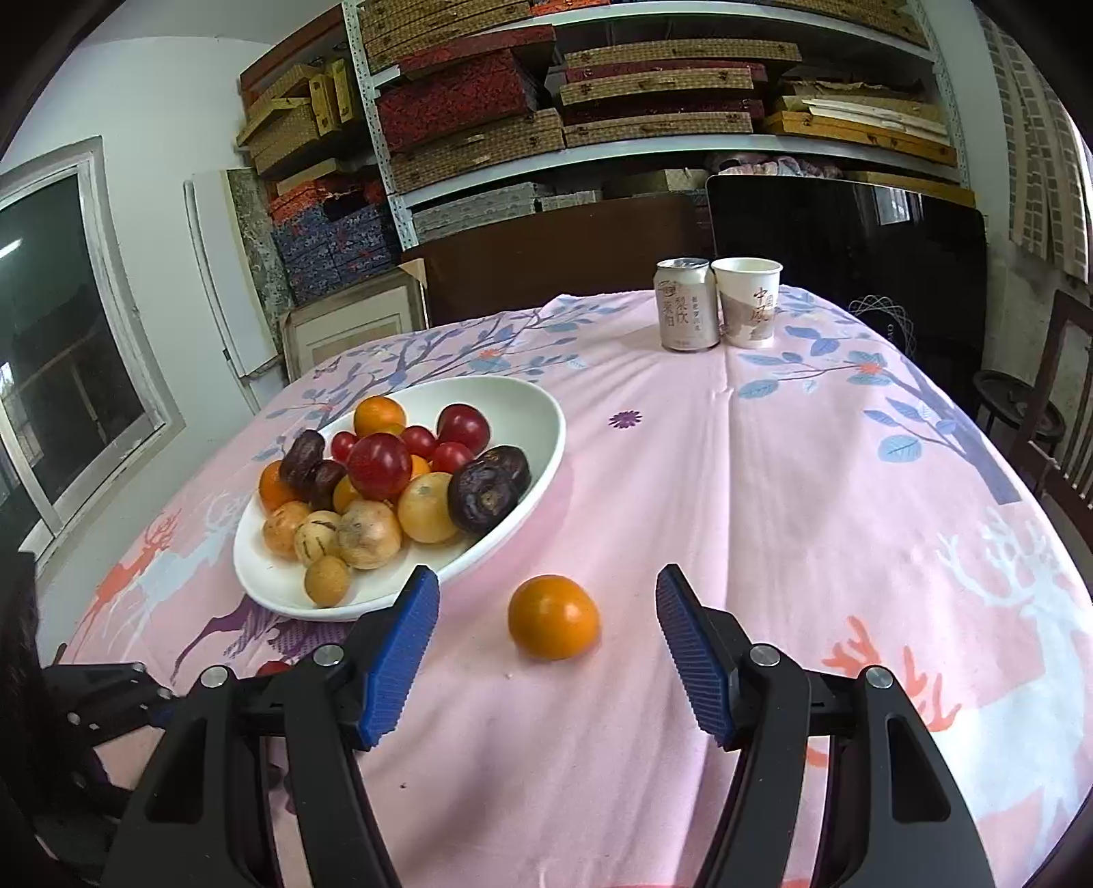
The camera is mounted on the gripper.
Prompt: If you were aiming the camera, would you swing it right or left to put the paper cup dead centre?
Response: right

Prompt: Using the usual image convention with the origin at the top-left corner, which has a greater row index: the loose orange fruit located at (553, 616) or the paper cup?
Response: the loose orange fruit

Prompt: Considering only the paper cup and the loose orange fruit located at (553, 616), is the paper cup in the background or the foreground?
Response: the background

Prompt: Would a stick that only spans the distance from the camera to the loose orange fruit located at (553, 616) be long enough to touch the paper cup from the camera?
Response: no

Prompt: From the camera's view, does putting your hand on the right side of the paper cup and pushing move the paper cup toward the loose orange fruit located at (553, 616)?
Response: yes

